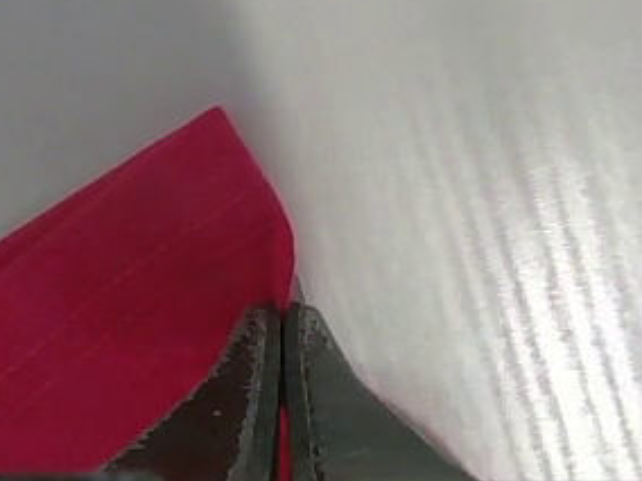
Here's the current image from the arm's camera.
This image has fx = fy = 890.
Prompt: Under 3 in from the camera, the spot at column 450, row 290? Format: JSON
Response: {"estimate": false}

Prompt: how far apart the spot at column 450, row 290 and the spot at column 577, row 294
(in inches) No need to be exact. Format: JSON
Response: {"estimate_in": 1}

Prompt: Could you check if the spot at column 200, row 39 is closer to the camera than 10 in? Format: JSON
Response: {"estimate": true}

